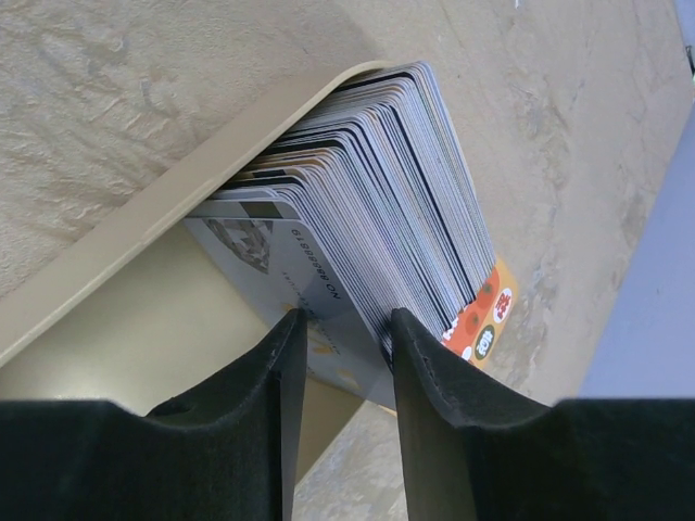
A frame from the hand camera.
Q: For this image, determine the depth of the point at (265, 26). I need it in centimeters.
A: 16.3 centimeters.
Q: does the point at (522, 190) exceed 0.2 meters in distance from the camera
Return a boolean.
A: true
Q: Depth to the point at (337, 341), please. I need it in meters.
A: 0.150 meters from the camera.
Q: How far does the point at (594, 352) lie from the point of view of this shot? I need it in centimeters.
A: The depth is 42.5 centimeters.
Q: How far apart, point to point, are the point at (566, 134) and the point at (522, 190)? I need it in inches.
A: ~2.3 inches
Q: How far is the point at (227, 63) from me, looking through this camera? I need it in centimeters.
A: 15.8 centimeters, roughly.
